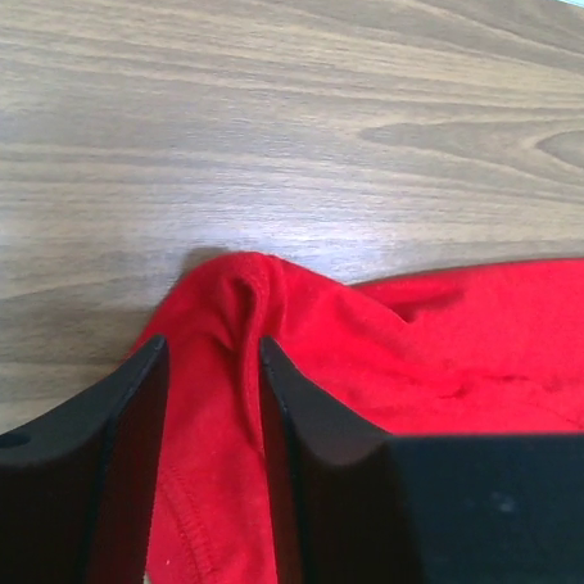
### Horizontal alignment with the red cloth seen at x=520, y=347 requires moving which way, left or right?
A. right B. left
A

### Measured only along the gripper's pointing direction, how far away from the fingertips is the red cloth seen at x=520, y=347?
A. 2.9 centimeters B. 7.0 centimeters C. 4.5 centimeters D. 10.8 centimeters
C

